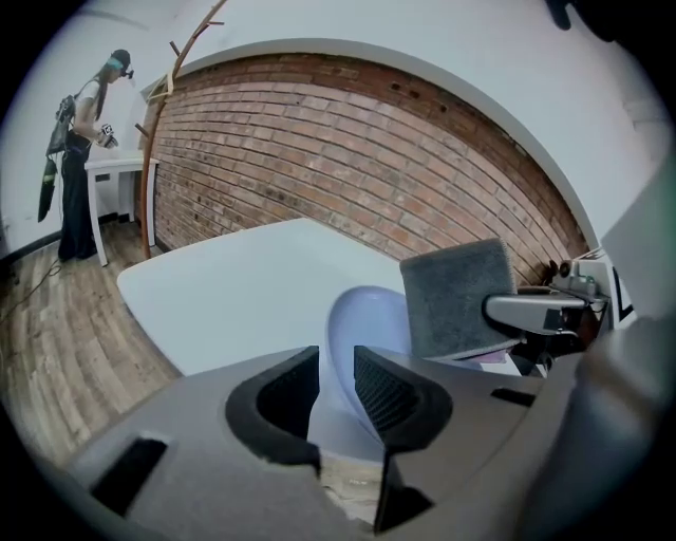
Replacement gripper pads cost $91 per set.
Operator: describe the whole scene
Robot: The camera looks past grey gripper hardware with black ribbed jaws at a white table holding a pale blue oval item, while a second gripper on the right holds a dark grey square that looks like cloth. Behind the table is a red brick wall framed by white walls. At the far left, a person with a backpack and head-mounted gear stands at a small white table on a wood-look floor, near a wooden coat-stand-like pole.
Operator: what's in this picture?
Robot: A fisheye view past a gripper's black-tipped jaws shows a white table with a pale blue oval object and a dark grey cloth-like square held by another gripper, in front of a brick wall.
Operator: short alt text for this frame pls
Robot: Wrist-cam view of a white table by a brick wall
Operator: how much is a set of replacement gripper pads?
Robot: $91
Operator: From the spot at pixel 273,164, how far is the brick wall at 359,160?
Robot: 37 centimetres
Operator: Estimate the camera's range to the spot at pixel 443,266.
Robot: 15 centimetres
